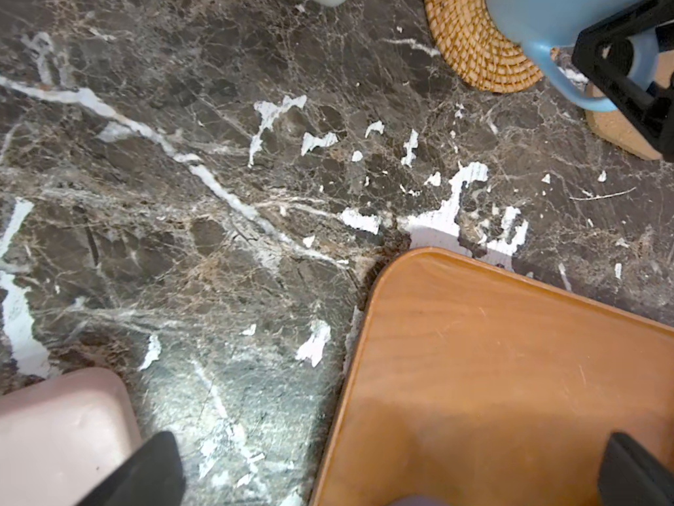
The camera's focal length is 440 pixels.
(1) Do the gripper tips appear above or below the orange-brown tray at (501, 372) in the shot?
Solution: below
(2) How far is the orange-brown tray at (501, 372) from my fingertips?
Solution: 216 millimeters
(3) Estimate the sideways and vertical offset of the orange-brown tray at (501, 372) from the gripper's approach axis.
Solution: right 78 millimeters, down 134 millimeters
